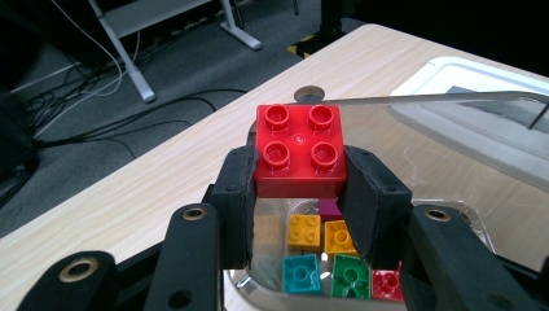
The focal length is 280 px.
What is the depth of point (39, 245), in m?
0.345
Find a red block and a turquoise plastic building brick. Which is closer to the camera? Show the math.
Red block: at (302, 169), depth ≈ 9.8 cm
Turquoise plastic building brick: at (299, 266), depth ≈ 25.5 cm
Depths: 9.8 < 25.5
Closer to the camera: red block
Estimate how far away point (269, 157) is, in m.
0.101
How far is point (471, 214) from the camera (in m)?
0.289
